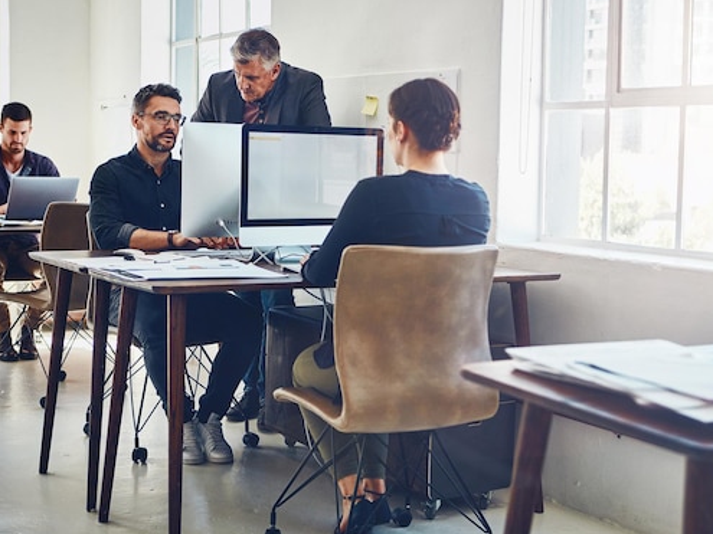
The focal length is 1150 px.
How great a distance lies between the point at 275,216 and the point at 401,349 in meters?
1.01

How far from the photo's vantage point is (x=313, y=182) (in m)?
3.59

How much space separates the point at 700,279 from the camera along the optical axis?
3.01 metres

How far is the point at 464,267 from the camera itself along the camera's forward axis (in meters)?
2.66

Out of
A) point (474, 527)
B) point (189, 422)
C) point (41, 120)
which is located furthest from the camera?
point (41, 120)

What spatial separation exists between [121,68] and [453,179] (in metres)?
4.53

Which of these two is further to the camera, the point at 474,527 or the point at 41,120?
the point at 41,120

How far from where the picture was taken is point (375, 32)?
4309 millimetres

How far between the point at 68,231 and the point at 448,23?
174 centimetres

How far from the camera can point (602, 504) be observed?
337 centimetres

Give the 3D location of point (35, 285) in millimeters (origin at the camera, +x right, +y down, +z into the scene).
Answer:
(-1865, 109, 6698)

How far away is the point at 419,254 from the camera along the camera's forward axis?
2.59m

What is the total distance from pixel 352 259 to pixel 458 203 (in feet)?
1.33

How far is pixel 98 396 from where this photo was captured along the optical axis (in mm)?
3359

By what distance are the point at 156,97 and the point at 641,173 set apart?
5.43ft

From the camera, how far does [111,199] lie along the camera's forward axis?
3.87 m

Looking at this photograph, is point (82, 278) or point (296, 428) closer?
point (296, 428)

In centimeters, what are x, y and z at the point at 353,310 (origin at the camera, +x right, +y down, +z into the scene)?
(-1, 10, 260)

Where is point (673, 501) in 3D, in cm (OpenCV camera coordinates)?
(86, 64, 311)

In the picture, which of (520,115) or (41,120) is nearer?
(520,115)

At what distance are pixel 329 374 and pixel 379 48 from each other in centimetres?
177

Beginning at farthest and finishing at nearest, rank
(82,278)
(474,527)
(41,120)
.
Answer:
(41,120)
(82,278)
(474,527)

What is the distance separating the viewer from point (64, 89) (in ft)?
24.2
